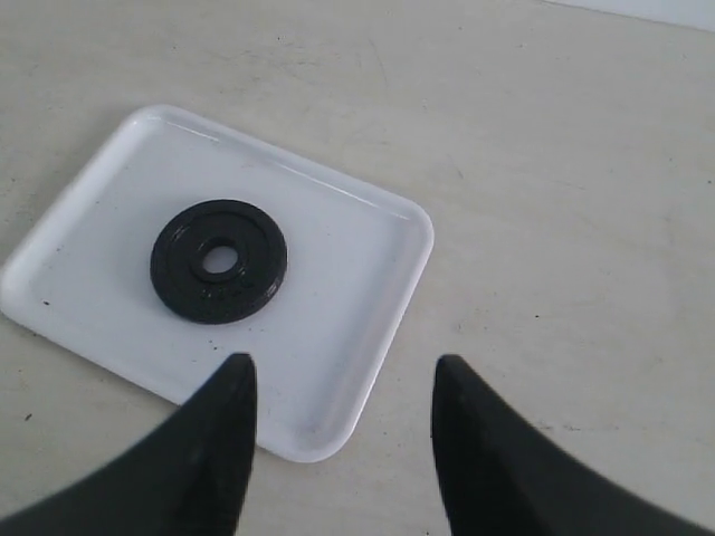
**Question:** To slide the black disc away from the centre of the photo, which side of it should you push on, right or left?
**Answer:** right

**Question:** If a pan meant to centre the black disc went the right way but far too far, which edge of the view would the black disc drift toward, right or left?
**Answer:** right

